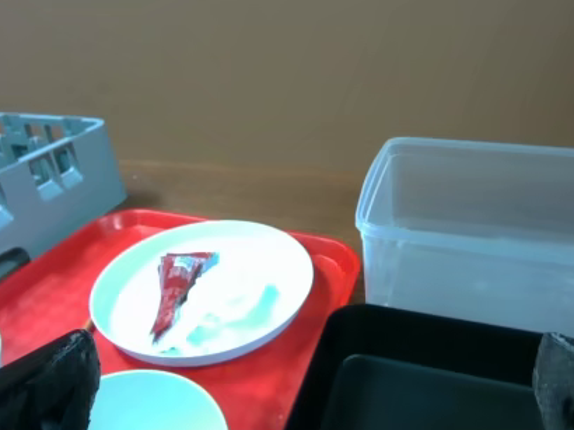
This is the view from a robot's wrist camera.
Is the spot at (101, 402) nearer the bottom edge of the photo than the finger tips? Yes.
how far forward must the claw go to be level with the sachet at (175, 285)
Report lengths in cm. 25.7 centimetres.
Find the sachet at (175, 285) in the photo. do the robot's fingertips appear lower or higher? Lower.
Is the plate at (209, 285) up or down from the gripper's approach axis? Down.
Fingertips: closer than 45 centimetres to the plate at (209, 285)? Yes.
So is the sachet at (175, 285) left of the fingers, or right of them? Left.
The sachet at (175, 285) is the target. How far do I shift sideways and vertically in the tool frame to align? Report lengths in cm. Left by 12.6 centimetres; down by 17.5 centimetres.
